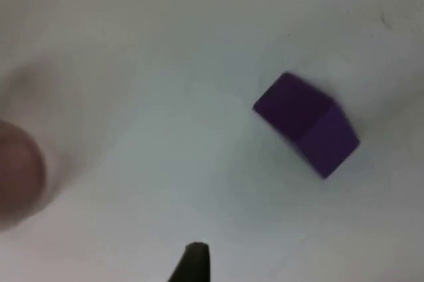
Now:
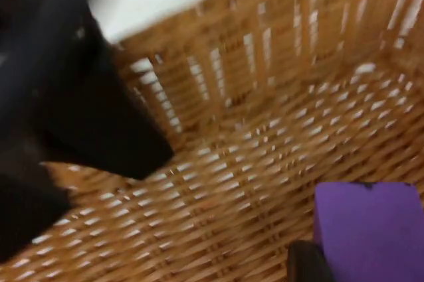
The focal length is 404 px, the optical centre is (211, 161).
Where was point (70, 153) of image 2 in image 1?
out of view
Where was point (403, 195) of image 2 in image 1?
moved
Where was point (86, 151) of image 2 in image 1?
out of view
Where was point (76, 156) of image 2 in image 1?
out of view
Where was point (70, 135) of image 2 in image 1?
out of view
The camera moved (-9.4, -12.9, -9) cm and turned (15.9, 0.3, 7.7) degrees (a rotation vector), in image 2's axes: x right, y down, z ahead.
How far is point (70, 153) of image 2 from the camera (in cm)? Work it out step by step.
In image 1: out of view, so can't triangulate
Depth by eye: about 17.5 cm
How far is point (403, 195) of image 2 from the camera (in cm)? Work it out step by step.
In image 1: it moved, so can't triangulate
Depth by eye: about 11.8 cm
